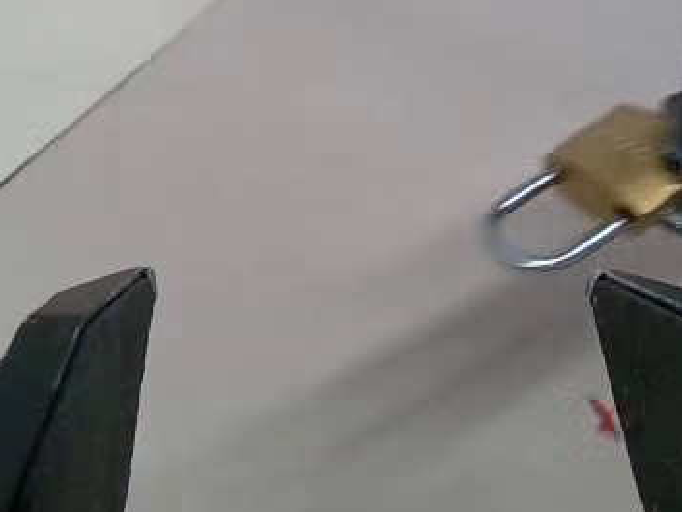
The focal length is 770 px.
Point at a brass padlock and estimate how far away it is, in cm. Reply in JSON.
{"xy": [607, 169], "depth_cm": 11.9}
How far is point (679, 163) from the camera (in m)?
0.113
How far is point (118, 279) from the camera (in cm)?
9.7
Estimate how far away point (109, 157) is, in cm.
28.1
